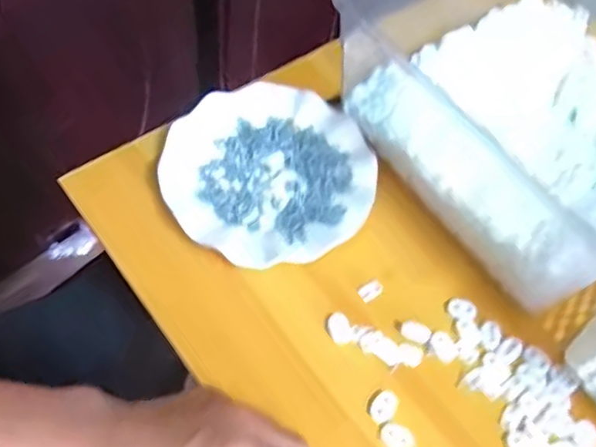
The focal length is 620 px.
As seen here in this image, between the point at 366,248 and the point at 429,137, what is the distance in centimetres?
11.0

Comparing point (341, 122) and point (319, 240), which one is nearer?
point (319, 240)

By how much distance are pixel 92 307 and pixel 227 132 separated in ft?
0.679

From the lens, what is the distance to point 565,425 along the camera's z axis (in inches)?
18.14

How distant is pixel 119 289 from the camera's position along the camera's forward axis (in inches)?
22.63

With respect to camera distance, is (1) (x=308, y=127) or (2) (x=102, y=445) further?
(1) (x=308, y=127)

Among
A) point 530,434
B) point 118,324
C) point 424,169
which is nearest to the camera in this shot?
point 530,434

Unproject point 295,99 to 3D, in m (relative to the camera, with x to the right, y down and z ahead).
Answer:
(-0.002, -0.118, 0.582)

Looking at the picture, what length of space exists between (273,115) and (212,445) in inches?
12.85

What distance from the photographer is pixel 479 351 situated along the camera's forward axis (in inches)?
19.10

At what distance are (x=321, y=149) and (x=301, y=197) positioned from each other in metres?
0.053

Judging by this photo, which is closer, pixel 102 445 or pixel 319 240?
pixel 102 445

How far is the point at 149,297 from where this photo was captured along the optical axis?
512 mm

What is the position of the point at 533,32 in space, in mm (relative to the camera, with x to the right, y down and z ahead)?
(240, -194, 638)

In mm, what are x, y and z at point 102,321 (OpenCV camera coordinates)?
(-182, 92, 568)

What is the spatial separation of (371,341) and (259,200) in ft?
0.508

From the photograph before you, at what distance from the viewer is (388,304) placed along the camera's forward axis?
0.500m

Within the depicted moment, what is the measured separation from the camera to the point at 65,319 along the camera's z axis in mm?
562

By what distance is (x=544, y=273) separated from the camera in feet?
1.469

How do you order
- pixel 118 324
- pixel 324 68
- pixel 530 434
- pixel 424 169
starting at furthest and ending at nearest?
pixel 324 68
pixel 118 324
pixel 424 169
pixel 530 434

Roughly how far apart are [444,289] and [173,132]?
271 millimetres

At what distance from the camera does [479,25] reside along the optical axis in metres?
0.631

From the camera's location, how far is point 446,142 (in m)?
0.533
